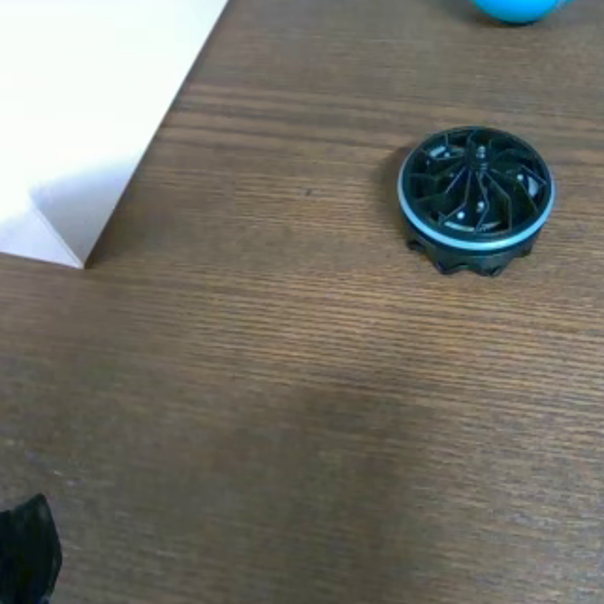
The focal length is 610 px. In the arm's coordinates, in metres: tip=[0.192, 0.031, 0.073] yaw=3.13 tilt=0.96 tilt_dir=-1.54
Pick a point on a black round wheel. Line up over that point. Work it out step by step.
Black round wheel: pixel (478, 198)
Where the gripper would land: (368, 586)
Offset right in the image ≈ 0.039 m
Offset up in the image ≈ 0.115 m
Image right, in the arm's axes = (cos(yaw), sin(yaw)) = (cos(3.13), sin(3.13)) = (-1.000, 0.012)
Image up, in the arm's axes = (-sin(yaw), cos(yaw)) = (-0.012, -1.000)
Move = offset right × image right + offset up × image up = 0.039 × (-1.000, 0.012) + 0.115 × (-0.012, -1.000) = (-0.040, -0.115) m
New position = tip + move = (0.192, 0.031) + (-0.040, -0.115) = (0.152, -0.084) m
Distance to move = √((-0.040)² + (-0.115)²) = 0.122 m
Lined up before the move (within 0.02 m)? 0.122 ≥ 0.02, so no
